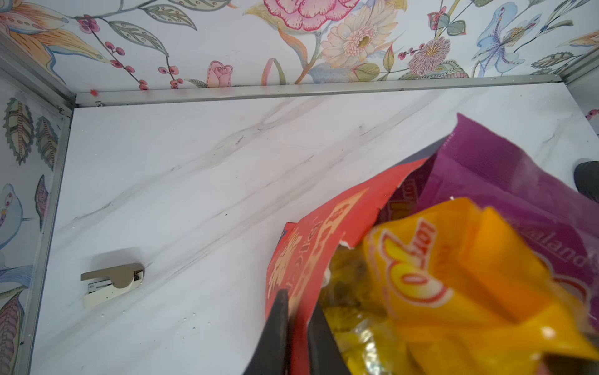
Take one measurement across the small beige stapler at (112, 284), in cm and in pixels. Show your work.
Physical span ~ 3.4 cm
Edges: (109, 268), (115, 296)
Span in the image = sqrt((115 - 109)**2 + (296 - 268)**2) = 29 px
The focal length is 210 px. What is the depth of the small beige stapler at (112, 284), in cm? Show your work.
Depth = focal length * physical span / span in the image = 210 * 3.4 / 29 = 24.6 cm
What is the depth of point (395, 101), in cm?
44.8
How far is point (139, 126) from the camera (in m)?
0.359
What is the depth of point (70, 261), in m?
0.288
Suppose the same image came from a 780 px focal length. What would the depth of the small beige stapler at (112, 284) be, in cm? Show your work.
Depth = focal length * physical span / span in the image = 780 * 3.4 / 29 = 91.4 cm
